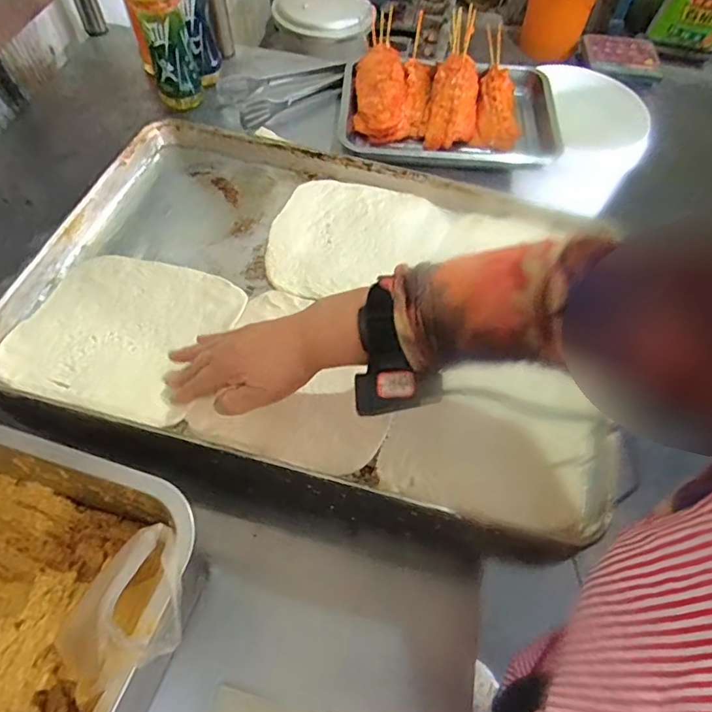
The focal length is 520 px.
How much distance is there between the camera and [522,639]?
3.771 ft

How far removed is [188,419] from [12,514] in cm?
18.5

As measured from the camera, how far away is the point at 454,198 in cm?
65.3

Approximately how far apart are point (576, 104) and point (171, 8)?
89.4 centimetres

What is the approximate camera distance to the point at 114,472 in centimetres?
40.4

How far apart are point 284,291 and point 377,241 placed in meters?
0.130

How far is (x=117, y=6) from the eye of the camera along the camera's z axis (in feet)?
3.172

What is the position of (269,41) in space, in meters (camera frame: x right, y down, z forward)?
(-0.292, -1.086, 1.878)

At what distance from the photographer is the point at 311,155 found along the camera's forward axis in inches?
26.15

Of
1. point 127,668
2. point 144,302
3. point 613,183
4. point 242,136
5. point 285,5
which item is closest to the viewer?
point 127,668

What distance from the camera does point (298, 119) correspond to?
2.913 ft

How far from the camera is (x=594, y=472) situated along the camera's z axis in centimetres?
46.9

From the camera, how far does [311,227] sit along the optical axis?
2.064ft

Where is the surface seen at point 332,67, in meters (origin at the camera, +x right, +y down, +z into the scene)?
(-0.037, -0.504, 0.941)

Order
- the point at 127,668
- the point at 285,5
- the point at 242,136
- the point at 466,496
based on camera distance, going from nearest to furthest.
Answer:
the point at 127,668 → the point at 466,496 → the point at 242,136 → the point at 285,5

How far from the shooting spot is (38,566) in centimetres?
45.7

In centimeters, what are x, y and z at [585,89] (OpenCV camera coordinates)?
(51.2, -59.0, 114.7)

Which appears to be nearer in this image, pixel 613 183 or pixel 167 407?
pixel 167 407

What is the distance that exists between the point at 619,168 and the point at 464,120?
0.437 m

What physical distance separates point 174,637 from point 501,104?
2.950ft

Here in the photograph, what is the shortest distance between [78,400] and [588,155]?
3.113 feet

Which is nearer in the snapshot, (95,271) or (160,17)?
(95,271)

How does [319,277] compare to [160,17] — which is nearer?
[319,277]
